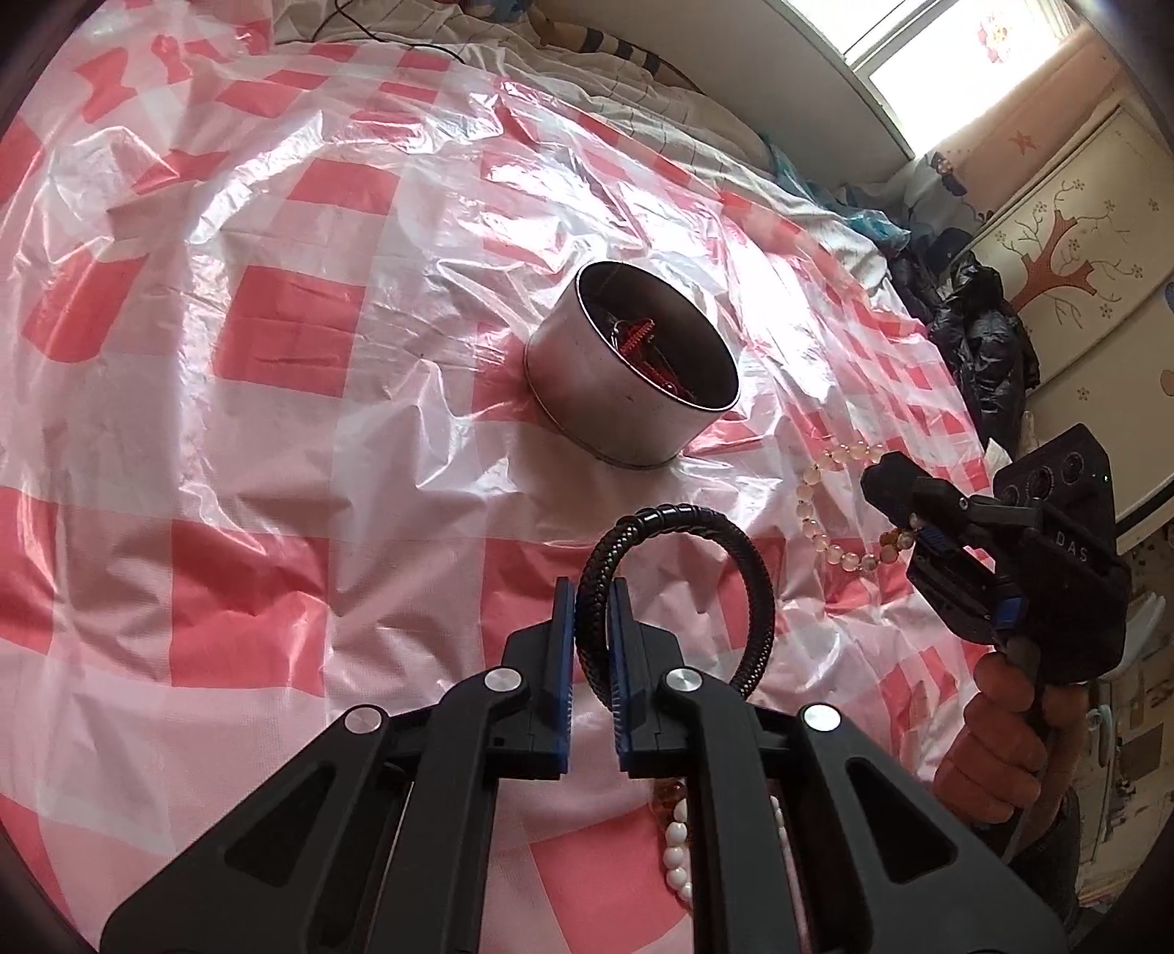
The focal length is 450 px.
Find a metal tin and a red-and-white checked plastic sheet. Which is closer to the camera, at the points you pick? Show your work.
Metal tin: pixel (601, 402), depth ≈ 18.6 cm
Red-and-white checked plastic sheet: pixel (287, 485), depth ≈ 12.6 cm
Compare the depths: 12.6 < 18.6
Answer: red-and-white checked plastic sheet
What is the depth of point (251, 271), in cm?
13.4
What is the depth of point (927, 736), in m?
0.218
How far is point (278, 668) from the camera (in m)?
0.103
